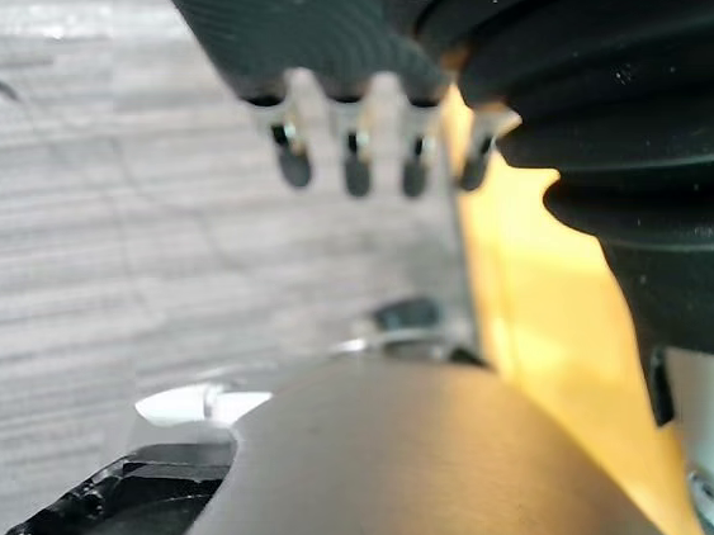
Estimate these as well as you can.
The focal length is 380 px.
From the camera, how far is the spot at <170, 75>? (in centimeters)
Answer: 58.7 centimeters
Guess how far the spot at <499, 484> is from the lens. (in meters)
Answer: 0.089 meters
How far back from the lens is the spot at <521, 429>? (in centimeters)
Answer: 13.0 centimeters
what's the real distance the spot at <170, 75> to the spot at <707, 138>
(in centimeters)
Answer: 68.1 centimeters
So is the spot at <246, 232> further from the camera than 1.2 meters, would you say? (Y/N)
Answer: N
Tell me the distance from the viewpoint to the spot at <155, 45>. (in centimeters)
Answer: 59.1 centimeters
